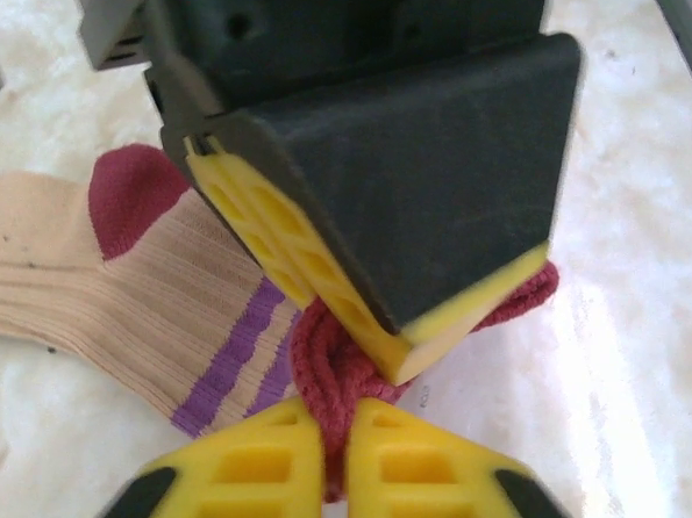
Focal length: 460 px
farthest of the tan sock near <142, 309> and the spot at <337, 258> - the tan sock near <142, 309>
distance camera to the spot at <452, 41> - 6.3 cm
the spot at <654, 359> depth from viewpoint - 15.2 cm
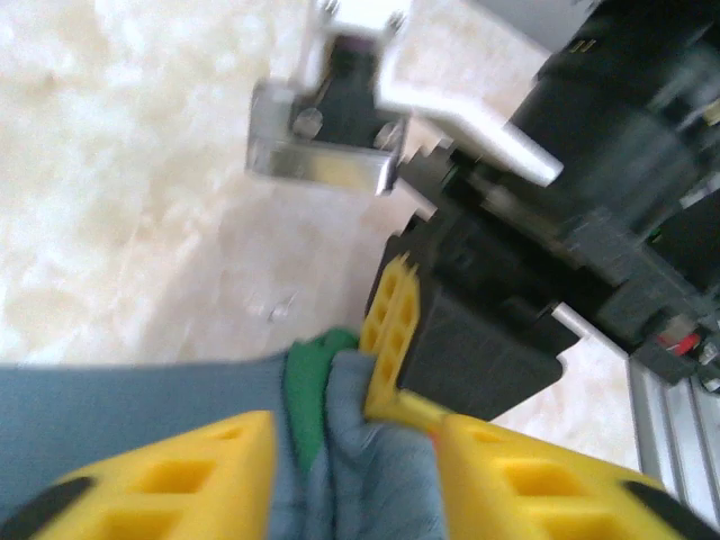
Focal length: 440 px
farthest of the spot at <617, 303> and the sock near <360, 483> - the sock near <360, 483>
distance camera to the spot at <80, 192> - 18.6 cm
the spot at <376, 402> depth from viewpoint - 15.3 cm
